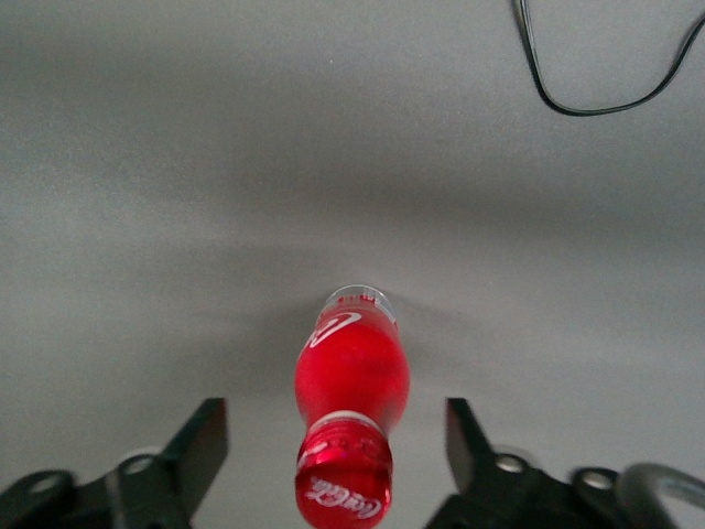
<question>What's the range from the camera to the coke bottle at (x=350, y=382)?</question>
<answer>About 15 cm</answer>
